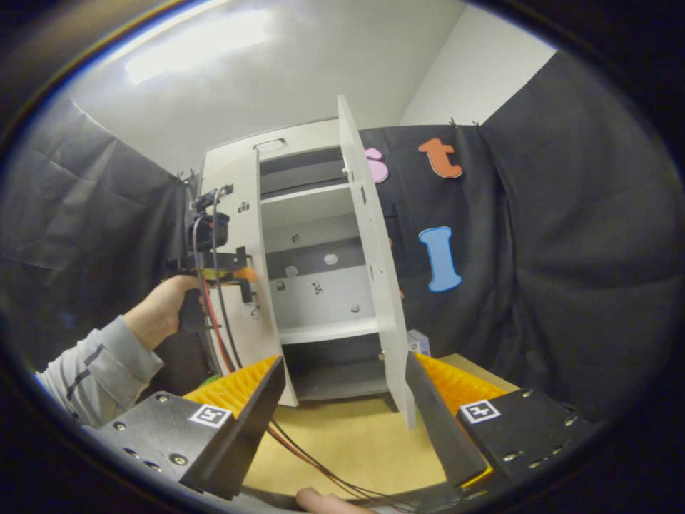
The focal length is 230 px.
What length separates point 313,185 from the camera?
2.647 ft

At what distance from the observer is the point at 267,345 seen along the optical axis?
45.9cm

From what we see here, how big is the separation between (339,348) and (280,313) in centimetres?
28.1

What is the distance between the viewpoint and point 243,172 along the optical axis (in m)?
0.507

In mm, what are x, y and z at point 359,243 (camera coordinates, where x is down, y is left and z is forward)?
(-56, -63, 848)

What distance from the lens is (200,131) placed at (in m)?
1.443

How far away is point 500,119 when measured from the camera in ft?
2.556

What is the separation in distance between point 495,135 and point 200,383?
2085 millimetres

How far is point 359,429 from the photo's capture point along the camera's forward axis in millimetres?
458

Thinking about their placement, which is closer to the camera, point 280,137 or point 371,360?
point 280,137

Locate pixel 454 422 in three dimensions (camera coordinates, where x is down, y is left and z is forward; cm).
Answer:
(7.5, -4.5, 6.0)

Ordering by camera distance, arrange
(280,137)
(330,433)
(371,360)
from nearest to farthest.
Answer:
(330,433) → (280,137) → (371,360)

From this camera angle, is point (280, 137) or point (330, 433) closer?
point (330, 433)

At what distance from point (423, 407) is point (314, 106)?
2.294m

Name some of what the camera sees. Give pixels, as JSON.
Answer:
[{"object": "grey sleeve", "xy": [100, 370]}, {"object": "light wooden worktop", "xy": [348, 443]}]

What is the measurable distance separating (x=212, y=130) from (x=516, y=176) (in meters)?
2.274

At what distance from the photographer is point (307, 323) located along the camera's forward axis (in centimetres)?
81.5

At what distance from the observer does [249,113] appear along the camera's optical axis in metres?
1.496
